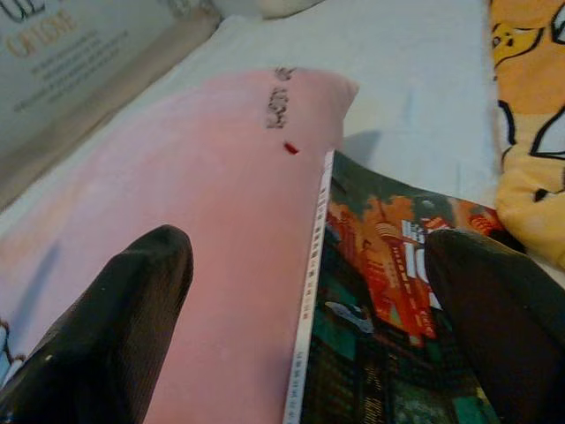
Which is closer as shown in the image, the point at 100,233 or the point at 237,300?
the point at 237,300

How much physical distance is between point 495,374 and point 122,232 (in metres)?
0.169

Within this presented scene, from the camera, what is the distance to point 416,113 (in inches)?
15.97

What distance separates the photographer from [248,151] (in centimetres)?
21.7

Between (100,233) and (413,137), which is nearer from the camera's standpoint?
(100,233)

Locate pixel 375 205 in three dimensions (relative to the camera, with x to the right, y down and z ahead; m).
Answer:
(0.060, -0.002, 0.224)

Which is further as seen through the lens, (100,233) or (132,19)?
(132,19)

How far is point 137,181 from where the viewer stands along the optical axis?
0.211m

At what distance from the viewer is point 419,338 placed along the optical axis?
6.91 inches

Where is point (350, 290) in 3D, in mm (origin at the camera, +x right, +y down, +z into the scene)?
(34, 39, 175)

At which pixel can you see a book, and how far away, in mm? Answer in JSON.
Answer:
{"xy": [388, 291], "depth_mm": 185}

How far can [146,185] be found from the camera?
20.5 cm

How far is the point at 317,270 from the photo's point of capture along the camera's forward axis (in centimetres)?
17.2

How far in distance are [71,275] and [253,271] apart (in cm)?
9.4

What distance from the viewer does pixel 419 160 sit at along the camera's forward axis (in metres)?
0.347

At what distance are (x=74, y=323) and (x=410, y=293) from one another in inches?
6.55

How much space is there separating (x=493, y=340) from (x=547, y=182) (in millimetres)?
218

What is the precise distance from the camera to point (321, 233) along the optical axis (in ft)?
0.616
